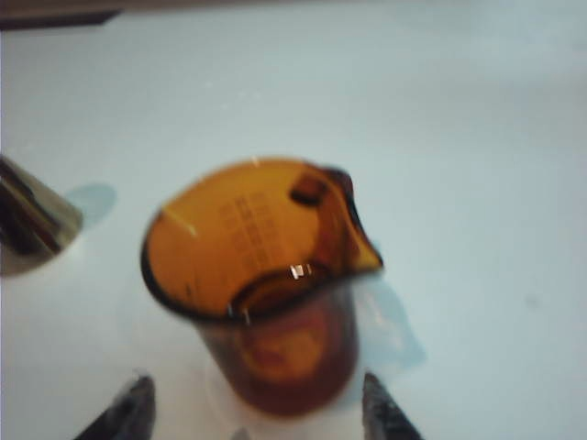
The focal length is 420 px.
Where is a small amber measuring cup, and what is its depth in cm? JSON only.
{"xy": [253, 252], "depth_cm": 15.4}
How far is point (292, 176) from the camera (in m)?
0.136
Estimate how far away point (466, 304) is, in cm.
15.6
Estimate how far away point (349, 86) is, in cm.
29.2
